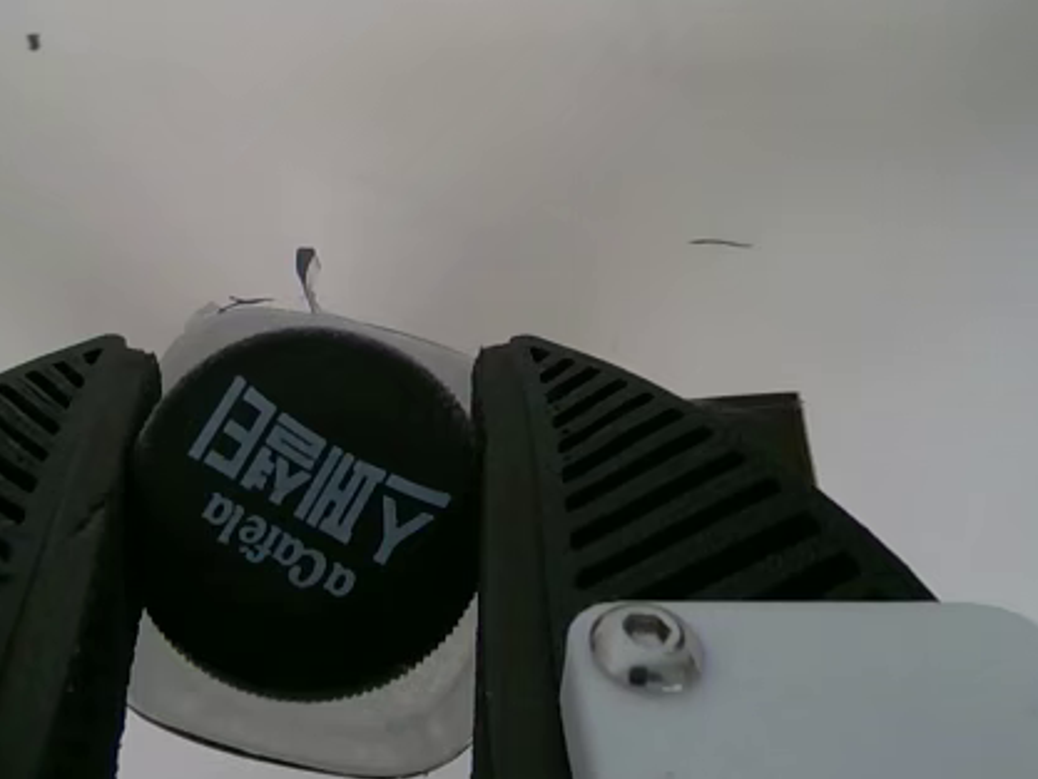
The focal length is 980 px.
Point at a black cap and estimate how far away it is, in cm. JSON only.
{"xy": [309, 461], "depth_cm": 10.4}
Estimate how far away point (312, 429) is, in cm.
10.5
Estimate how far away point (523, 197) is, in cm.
35.4
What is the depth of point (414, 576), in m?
0.103
